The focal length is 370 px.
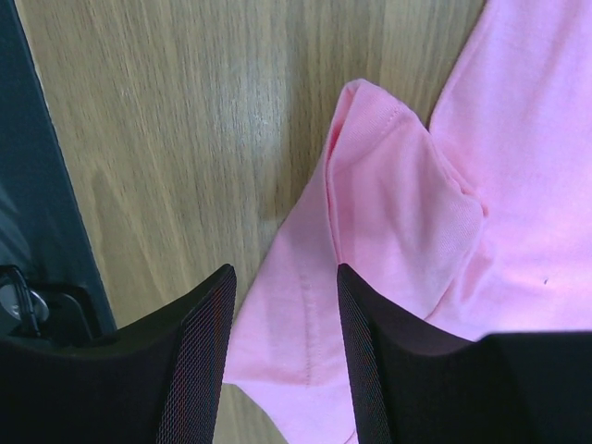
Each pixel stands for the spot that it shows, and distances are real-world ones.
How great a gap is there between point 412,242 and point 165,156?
11.4 cm

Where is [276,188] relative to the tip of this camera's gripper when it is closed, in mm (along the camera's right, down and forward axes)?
(-4, -35, 14)

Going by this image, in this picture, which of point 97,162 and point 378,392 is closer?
point 378,392

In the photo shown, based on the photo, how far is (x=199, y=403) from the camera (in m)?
0.096

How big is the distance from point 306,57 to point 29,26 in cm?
11.1

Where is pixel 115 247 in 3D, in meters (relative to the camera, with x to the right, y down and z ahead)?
(-0.097, 0.012, 0.193)

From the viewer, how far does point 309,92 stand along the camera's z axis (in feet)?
0.461

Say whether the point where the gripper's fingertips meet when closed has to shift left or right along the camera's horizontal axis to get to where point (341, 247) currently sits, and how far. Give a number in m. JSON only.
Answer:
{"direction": "right", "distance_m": 0.025}

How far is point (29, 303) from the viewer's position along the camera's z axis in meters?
0.226

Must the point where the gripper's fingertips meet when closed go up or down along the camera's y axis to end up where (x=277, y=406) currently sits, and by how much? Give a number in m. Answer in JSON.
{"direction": "down", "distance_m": 0.091}

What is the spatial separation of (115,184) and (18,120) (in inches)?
1.94

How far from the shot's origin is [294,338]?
7.87 inches

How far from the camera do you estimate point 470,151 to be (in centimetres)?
14.1

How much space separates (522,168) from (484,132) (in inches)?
0.85

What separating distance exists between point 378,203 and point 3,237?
0.202 m

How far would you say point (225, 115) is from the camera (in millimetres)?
150

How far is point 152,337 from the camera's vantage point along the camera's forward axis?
0.078 m

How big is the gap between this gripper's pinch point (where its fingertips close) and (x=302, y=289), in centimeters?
3.9

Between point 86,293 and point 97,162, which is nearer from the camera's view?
point 97,162

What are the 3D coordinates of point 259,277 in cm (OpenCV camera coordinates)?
(-2.0, 2.7, 18.8)

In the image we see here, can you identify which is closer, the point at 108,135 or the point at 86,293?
the point at 108,135

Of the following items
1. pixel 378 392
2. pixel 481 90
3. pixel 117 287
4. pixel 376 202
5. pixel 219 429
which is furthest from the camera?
pixel 219 429

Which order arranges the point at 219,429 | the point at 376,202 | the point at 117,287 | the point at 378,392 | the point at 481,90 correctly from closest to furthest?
the point at 378,392
the point at 481,90
the point at 376,202
the point at 117,287
the point at 219,429

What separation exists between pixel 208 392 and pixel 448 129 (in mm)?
124

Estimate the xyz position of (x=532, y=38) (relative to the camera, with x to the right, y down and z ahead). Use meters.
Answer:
(0.078, -0.062, 0.121)

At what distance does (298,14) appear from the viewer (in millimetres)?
128

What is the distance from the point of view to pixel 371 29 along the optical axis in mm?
127
